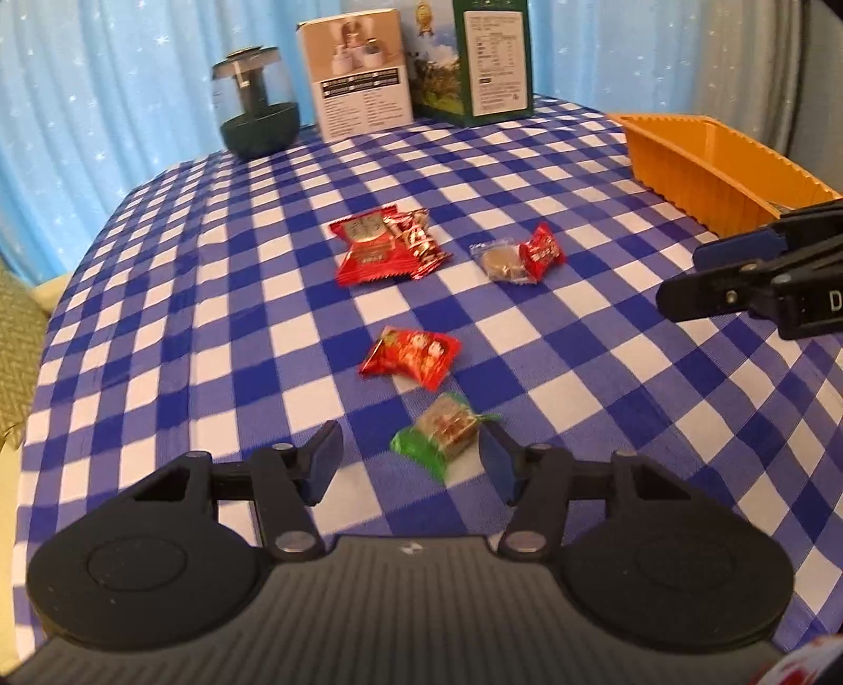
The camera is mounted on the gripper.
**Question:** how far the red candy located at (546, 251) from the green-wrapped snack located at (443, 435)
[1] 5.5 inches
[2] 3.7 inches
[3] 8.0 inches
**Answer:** [1]

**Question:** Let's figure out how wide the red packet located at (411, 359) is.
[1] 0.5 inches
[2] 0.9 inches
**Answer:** [2]

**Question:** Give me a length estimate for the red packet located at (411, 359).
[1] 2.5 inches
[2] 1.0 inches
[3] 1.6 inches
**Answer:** [3]

